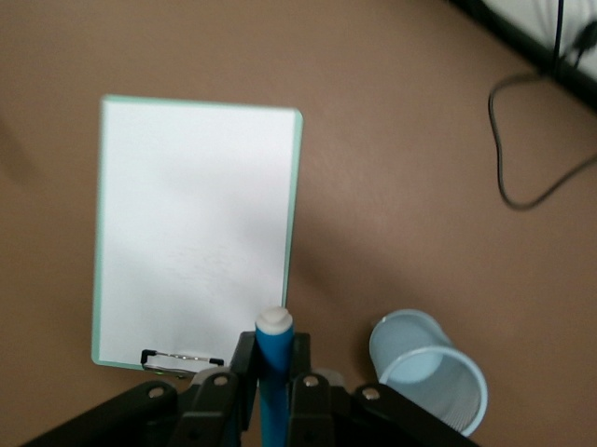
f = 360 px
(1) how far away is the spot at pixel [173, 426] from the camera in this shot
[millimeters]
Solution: 105
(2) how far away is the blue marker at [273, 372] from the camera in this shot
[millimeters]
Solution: 152
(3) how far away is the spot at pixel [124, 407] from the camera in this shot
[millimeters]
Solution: 103
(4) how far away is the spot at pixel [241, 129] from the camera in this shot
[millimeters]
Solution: 389
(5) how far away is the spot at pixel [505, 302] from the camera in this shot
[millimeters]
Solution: 383
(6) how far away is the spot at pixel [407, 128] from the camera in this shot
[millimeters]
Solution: 379
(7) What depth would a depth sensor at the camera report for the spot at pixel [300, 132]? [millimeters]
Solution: 386
